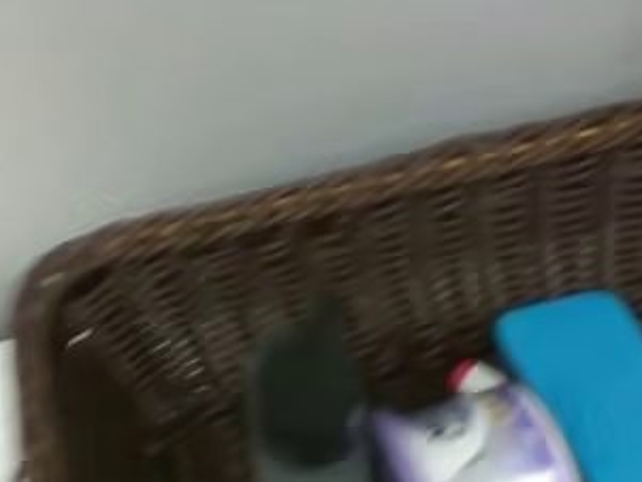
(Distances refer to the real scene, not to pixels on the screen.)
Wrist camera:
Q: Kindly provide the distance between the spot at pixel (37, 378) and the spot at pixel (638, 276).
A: Roughly 0.241 m
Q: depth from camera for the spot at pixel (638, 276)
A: Roughly 0.528 m
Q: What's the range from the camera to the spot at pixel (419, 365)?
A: Roughly 0.536 m
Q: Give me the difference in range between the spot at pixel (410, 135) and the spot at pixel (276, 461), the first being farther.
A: Roughly 0.112 m
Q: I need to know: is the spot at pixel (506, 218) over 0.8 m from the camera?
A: No
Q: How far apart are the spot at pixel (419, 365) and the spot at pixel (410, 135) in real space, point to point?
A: Roughly 0.097 m
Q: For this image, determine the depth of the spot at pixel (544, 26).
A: Roughly 0.515 m
